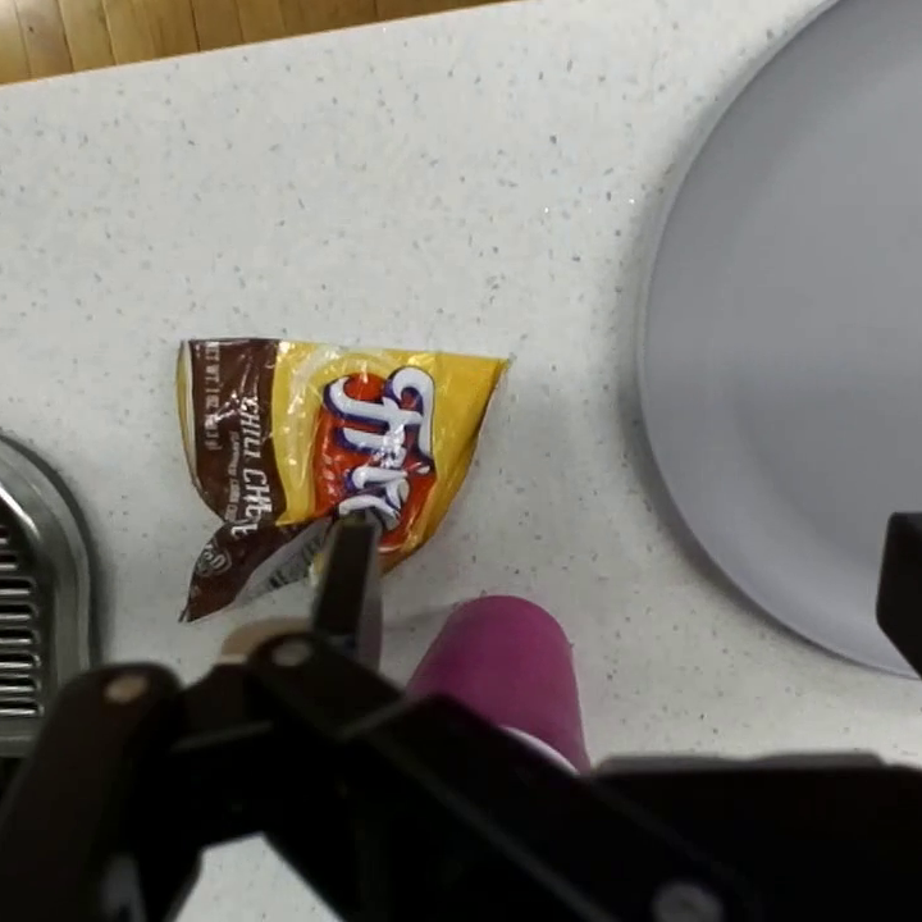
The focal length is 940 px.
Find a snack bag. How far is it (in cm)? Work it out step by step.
Pixel: (329, 430)
Opposite edges: (192, 479), (463, 473)
Size in the image = √((463 − 192)² + (479 − 473)²) = 271 px
True size ≈ 10.7 cm
Distance = focal length × true size ÷ size in the image = 940 × 10.7 ÷ 271 = 37.1 cm
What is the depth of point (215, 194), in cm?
36.1
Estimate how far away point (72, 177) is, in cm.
36.8
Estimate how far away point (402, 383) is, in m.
0.35
